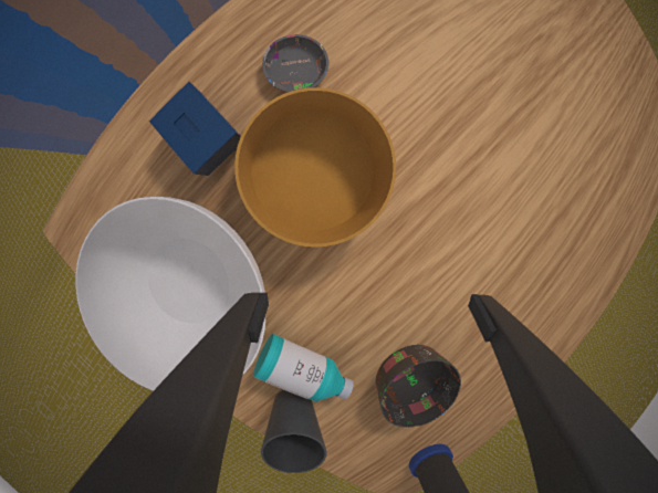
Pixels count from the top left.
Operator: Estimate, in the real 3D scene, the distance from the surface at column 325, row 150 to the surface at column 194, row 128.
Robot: 16.0 centimetres.
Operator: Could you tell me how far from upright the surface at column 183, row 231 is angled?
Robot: 55°.
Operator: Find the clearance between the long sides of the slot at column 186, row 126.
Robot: 1.6 centimetres.
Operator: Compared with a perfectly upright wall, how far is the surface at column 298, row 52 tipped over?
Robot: 90°.
